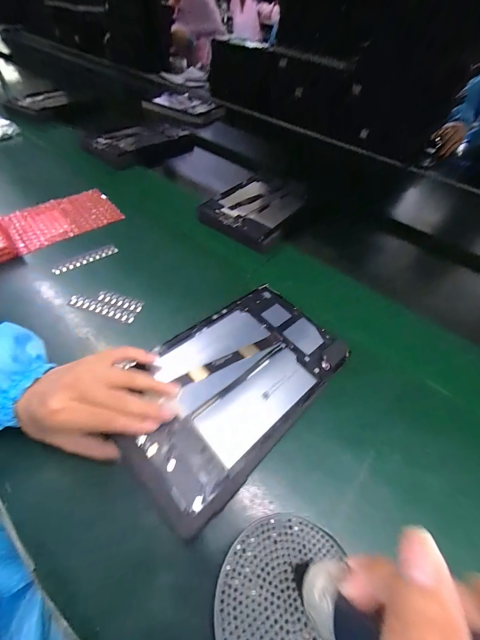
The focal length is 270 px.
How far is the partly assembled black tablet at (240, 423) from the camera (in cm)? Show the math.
Opposite edges: (295, 306), (144, 487)
Actual span ≈ 25.3 cm
Apparent span = sqrt((295 - 144)^2 + (487 - 306)^2) = 236 px
Distance = focal length * actual span / apparent span = 270 * 25.3 / 236 = 28.9 cm
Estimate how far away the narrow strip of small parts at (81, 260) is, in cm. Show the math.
Opposite edges: (51, 272), (116, 247)
Actual span ≈ 11.0 cm
Apparent span = sqrt((116 - 51)^2 + (272 - 247)^2) = 70 px
Distance = focal length * actual span / apparent span = 270 * 11.0 / 70 = 42.4 cm
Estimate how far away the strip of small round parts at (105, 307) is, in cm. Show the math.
Opposite edges: (73, 295), (137, 315)
Actual span ≈ 9.3 cm
Apparent span = sqrt((137 - 73)^2 + (315 - 295)^2) = 67 px
Distance = focal length * actual span / apparent span = 270 * 9.3 / 67 = 37.5 cm
